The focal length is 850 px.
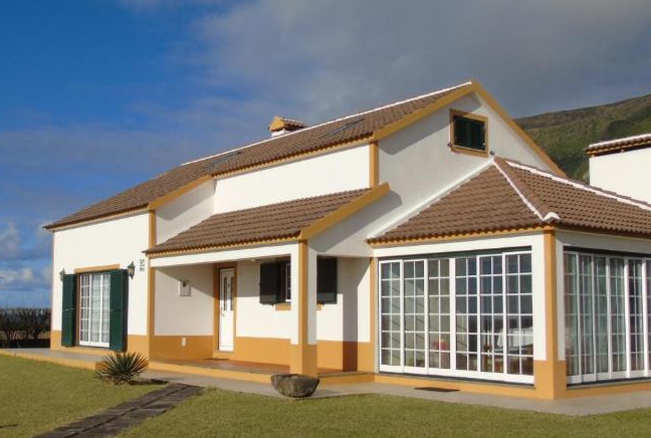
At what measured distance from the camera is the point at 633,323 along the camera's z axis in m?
15.7

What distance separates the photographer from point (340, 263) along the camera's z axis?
17.3 meters

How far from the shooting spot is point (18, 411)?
12.6 meters

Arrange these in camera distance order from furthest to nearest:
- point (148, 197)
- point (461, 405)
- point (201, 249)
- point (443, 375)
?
point (148, 197) → point (201, 249) → point (443, 375) → point (461, 405)

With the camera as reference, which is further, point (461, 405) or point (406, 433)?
point (461, 405)

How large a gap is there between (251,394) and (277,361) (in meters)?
4.38

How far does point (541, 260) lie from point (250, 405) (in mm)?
5190

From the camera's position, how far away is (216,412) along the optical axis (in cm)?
1245

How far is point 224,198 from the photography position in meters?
21.4

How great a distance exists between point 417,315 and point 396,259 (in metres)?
1.16

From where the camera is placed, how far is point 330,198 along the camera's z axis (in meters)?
17.6

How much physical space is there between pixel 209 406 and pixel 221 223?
7458mm

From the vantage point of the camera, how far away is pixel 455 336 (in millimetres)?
15319

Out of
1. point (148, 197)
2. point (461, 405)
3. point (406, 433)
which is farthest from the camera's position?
point (148, 197)

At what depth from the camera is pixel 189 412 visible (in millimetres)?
12456

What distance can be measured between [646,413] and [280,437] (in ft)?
18.6

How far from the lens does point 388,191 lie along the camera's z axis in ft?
56.3

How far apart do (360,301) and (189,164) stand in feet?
37.8

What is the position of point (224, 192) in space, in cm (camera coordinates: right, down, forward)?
(-256, -67, 2140)

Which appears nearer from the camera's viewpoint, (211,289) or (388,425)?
(388,425)

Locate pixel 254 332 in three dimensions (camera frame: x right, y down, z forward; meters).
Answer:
(-1.64, 2.60, 19.53)

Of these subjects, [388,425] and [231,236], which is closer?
[388,425]

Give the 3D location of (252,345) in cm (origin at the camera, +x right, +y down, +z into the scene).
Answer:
(-168, 290, 1952)
